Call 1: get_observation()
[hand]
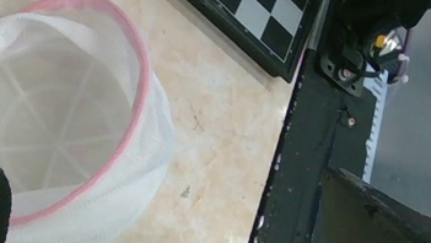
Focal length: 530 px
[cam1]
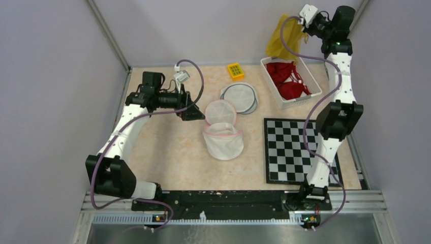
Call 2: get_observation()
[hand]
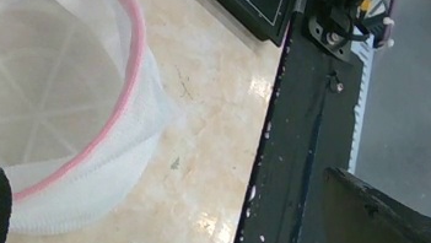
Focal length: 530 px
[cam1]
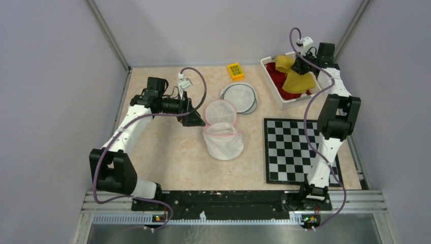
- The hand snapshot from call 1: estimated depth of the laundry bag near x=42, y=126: 15.0 in
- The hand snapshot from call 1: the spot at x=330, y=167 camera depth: 22.2 in
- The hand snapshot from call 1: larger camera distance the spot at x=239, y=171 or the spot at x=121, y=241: The spot at x=239, y=171
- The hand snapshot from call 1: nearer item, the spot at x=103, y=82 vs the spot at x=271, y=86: The spot at x=103, y=82
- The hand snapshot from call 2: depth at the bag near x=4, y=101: 13.2 in
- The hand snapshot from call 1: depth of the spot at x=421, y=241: 3.8 in
